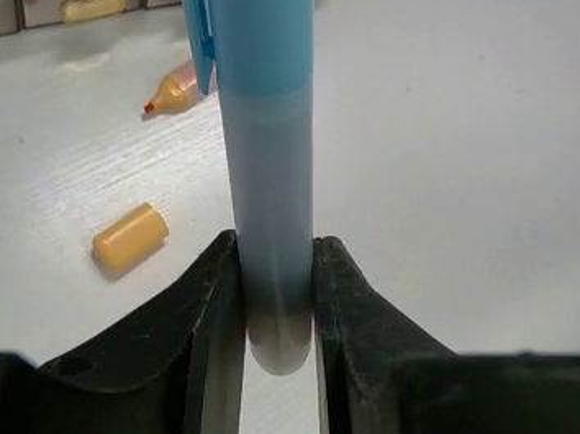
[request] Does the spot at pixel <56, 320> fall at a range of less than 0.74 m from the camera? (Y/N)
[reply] Y
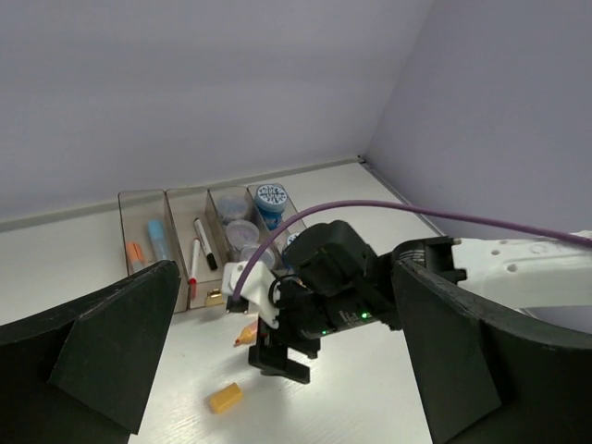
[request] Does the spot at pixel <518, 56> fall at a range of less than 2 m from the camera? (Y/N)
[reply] Y
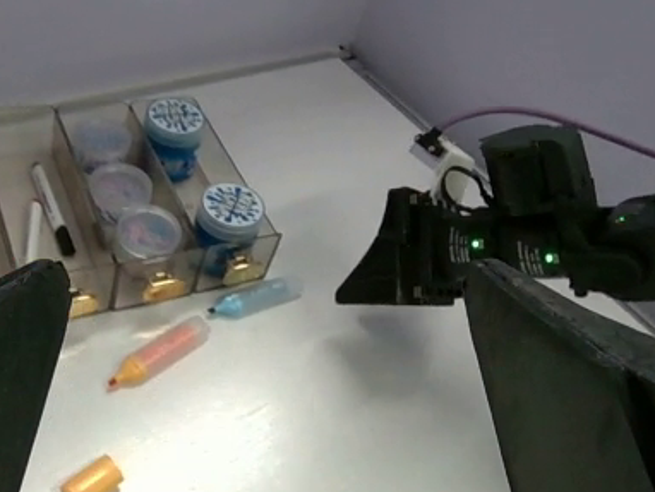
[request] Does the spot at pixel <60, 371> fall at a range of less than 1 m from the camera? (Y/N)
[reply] Y
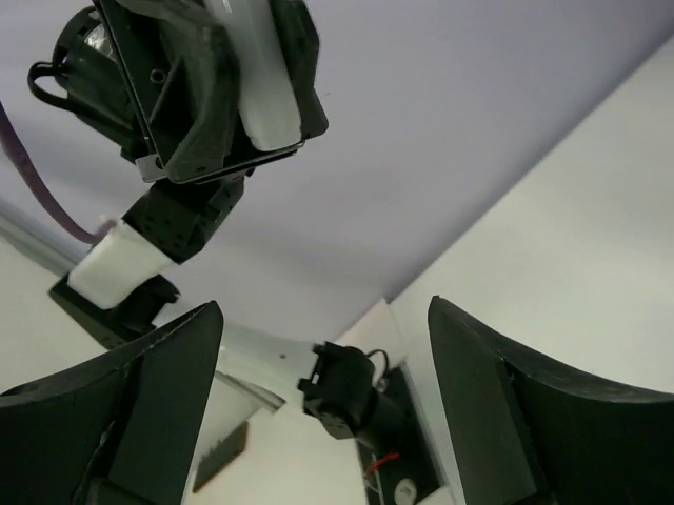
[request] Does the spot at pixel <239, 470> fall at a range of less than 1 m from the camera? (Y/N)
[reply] Y
